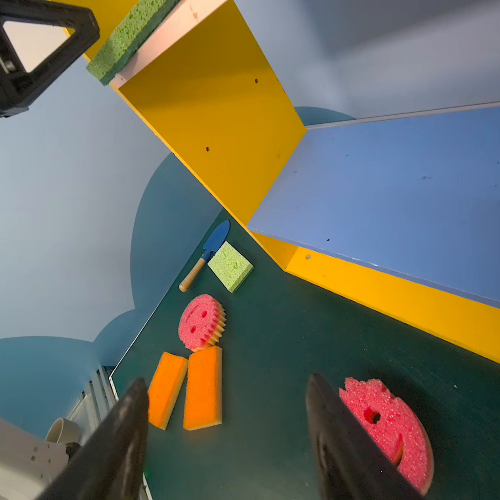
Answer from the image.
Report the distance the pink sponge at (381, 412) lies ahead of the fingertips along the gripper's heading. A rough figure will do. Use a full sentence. The forward distance from the fingertips along the tool axis to the pink sponge at (381, 412) is 12cm.
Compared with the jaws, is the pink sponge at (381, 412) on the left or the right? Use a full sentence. The lateral correction needed for the pink sponge at (381, 412) is to the right.
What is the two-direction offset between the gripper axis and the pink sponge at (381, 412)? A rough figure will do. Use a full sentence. To center the pink sponge at (381, 412) on the tool axis, the gripper moves 17cm to the right and 21cm down.
